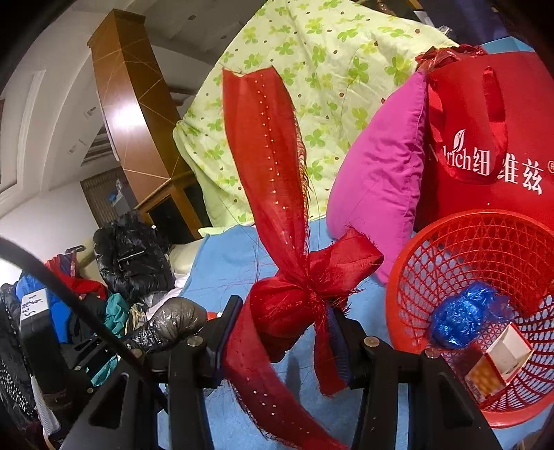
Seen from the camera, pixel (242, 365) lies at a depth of 7.3cm.
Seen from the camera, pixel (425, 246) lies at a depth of 20.1cm.
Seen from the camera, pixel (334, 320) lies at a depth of 9.2cm.
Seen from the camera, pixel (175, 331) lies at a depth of 17.0cm.
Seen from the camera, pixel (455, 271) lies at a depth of 21.3cm.
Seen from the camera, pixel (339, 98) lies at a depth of 64.6cm.
